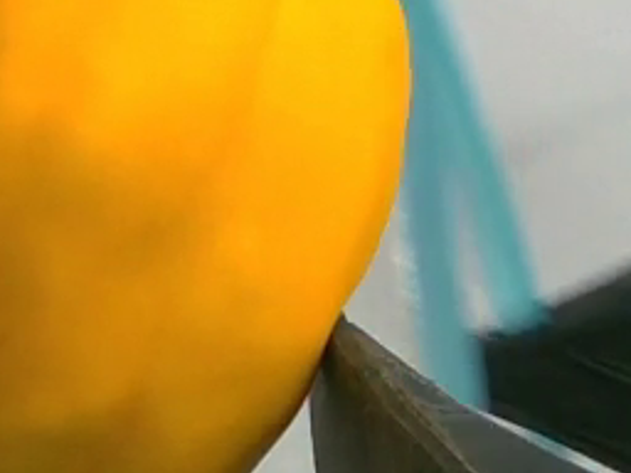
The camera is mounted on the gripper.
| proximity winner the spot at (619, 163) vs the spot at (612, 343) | The spot at (612, 343) |
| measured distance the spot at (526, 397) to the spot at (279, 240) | 20 centimeters |
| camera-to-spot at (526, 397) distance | 31 centimeters |
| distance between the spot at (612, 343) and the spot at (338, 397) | 18 centimeters |
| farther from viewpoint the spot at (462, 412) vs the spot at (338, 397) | The spot at (338, 397) |
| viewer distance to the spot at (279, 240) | 13 centimeters |
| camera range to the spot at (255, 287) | 13 centimeters |
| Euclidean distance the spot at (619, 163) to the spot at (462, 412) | 62 centimeters |
